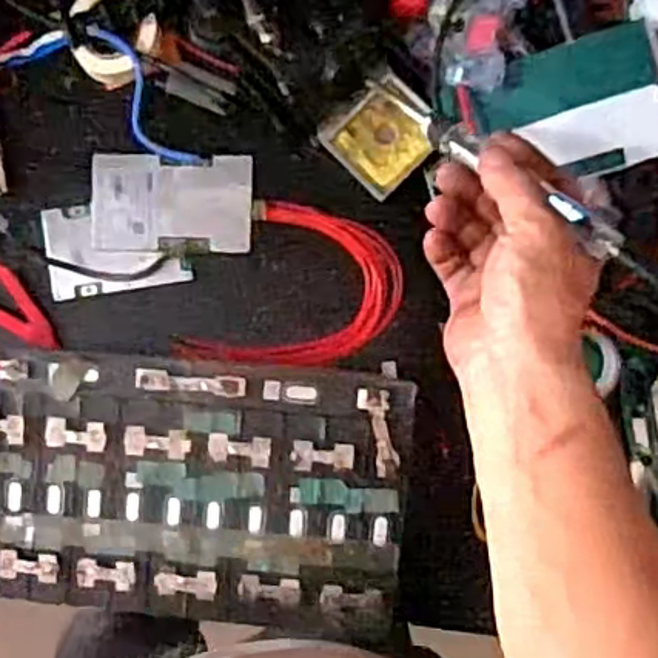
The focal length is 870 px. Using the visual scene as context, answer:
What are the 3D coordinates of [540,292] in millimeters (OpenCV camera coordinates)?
(106, -15, 481)

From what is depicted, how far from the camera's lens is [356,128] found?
67.6cm

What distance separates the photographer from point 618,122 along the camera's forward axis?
65.5 centimetres

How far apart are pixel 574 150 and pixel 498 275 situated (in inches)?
7.53

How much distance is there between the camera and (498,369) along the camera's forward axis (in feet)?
1.599

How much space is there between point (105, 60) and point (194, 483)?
1.058 feet

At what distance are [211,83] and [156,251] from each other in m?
0.128

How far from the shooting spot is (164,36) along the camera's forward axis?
0.673 metres

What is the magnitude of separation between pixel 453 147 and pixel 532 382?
0.167 meters

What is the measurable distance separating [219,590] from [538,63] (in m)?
0.426

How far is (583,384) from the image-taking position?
1.579 feet

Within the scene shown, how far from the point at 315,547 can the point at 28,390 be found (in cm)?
22.3

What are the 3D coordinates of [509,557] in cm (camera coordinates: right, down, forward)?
(9.2, 12.1, 45.9)

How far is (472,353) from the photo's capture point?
506mm

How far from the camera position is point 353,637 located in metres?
0.564

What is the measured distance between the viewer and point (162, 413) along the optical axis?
1.874ft

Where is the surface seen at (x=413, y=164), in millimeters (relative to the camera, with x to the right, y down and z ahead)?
(56, -115, 672)

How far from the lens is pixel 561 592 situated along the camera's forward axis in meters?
0.431
